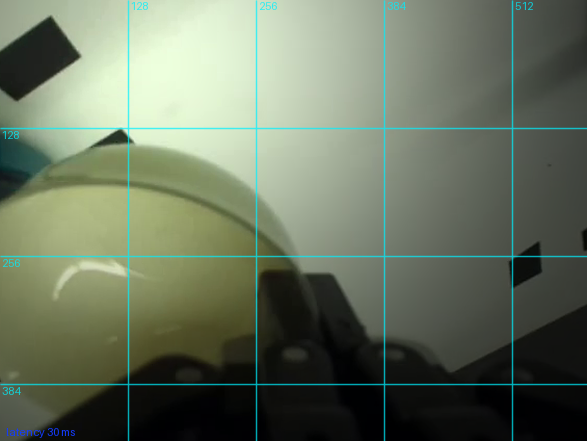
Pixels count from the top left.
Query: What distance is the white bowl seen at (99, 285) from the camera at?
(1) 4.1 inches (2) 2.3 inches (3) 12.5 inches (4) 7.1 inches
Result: 4
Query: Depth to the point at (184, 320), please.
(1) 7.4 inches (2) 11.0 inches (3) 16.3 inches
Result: 1
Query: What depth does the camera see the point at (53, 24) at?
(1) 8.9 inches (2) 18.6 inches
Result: 1
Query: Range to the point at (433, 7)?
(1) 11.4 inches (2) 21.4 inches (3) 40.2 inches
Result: 1
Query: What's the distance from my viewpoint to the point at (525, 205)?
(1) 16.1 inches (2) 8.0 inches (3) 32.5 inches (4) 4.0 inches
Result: 1
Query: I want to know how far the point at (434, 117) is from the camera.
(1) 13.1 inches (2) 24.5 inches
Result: 1
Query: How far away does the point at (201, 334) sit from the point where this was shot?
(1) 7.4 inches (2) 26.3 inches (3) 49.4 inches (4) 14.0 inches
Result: 1
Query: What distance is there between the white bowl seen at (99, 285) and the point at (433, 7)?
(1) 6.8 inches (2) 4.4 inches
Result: 1
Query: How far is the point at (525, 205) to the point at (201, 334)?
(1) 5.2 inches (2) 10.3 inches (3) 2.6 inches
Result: 2
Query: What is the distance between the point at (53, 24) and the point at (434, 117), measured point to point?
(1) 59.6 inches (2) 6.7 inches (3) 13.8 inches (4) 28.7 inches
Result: 2
